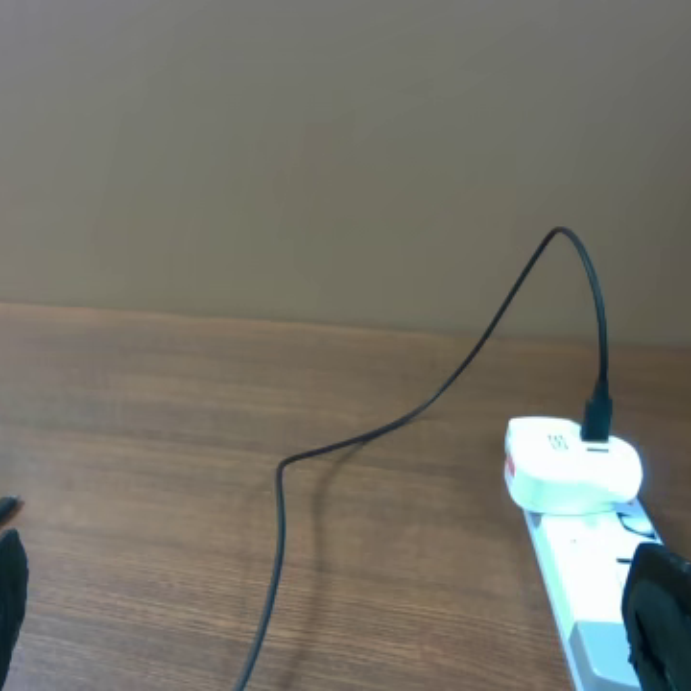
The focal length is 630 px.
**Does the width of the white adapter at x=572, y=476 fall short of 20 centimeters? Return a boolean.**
True

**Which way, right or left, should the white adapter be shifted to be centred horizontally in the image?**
left

